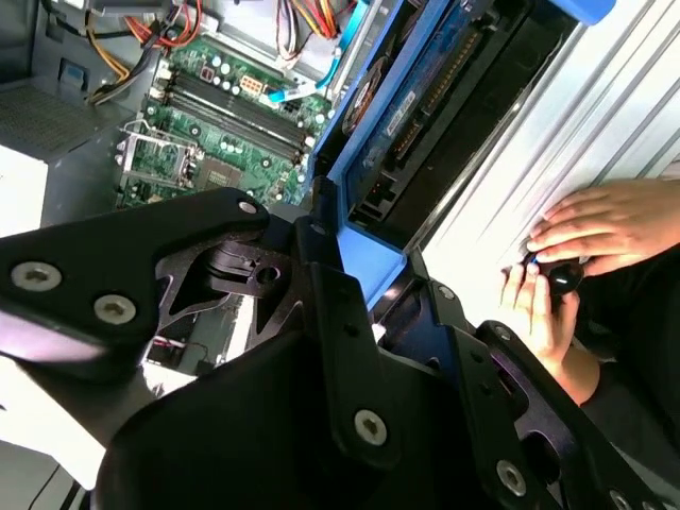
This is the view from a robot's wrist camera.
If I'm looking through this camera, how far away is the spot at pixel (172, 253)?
Depth: 83 millimeters.
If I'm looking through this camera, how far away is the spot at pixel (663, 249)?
Depth: 444 millimeters.
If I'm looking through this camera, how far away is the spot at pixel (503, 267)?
Depth: 517 millimeters.
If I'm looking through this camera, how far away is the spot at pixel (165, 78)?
Depth: 365 millimeters.
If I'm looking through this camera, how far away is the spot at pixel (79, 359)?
Depth: 62 millimeters.
